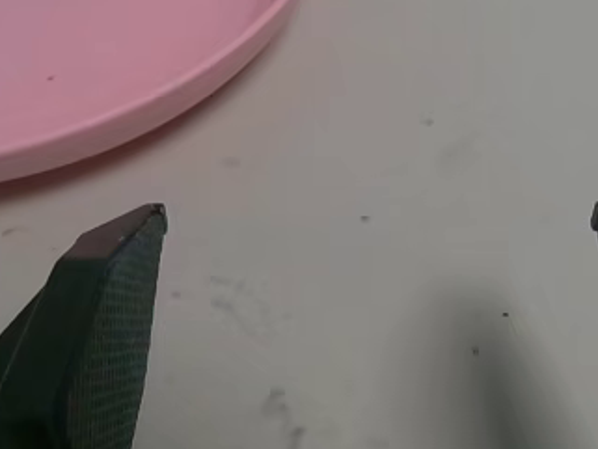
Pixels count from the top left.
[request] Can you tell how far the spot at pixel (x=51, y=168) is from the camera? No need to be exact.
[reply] about 19 cm
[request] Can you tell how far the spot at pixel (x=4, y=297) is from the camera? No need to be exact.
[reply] about 17 cm
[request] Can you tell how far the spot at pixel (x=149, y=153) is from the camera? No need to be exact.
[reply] about 19 cm
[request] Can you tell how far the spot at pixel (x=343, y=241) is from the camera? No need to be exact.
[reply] about 17 cm
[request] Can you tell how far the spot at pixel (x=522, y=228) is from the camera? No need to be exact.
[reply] about 17 cm
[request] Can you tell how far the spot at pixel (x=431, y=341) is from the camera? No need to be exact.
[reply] about 15 cm
